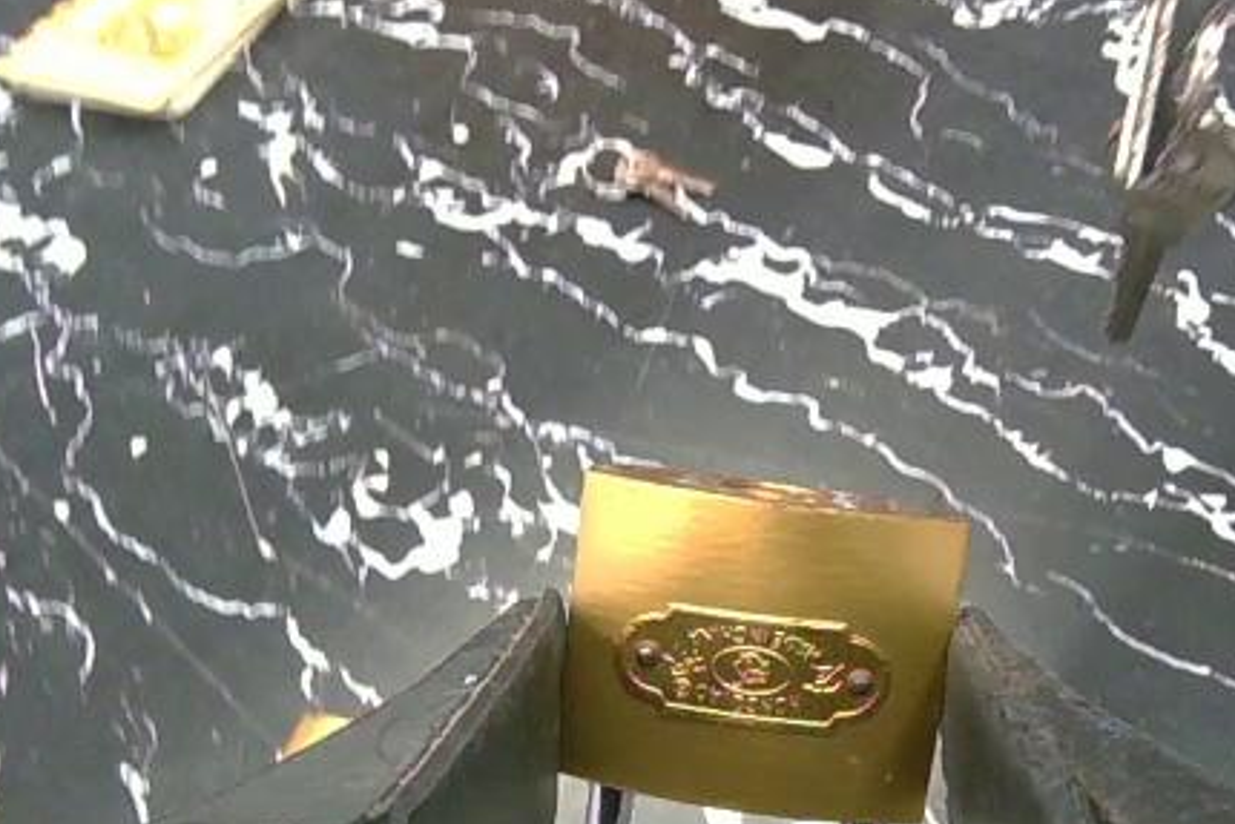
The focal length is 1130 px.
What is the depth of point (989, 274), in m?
0.345
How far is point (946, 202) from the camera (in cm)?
36.4
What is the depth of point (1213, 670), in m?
0.266
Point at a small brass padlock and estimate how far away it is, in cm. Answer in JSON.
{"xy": [759, 624], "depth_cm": 13.4}
